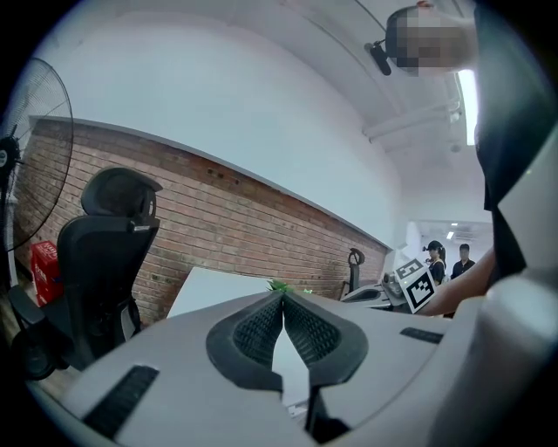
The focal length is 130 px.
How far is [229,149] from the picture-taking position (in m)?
0.704

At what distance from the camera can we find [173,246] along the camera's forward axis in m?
0.683

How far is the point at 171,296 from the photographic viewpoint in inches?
26.08

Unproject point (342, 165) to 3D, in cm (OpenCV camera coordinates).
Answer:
(62.4, -60.5, 121.5)

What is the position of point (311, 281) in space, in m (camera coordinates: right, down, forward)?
(0.307, 0.578, 1.250)

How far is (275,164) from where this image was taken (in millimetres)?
858

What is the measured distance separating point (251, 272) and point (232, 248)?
241mm

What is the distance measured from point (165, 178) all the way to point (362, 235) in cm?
221.0

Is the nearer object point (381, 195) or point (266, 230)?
point (266, 230)

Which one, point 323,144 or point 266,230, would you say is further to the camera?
point 323,144

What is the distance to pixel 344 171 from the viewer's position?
123.9cm

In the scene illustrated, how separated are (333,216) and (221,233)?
1014mm

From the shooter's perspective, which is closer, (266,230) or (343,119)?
(266,230)

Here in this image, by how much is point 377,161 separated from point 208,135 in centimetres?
227.0

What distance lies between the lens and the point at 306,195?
0.999 m

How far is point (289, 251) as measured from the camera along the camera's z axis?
1.102 meters

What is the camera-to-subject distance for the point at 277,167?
86.7 centimetres
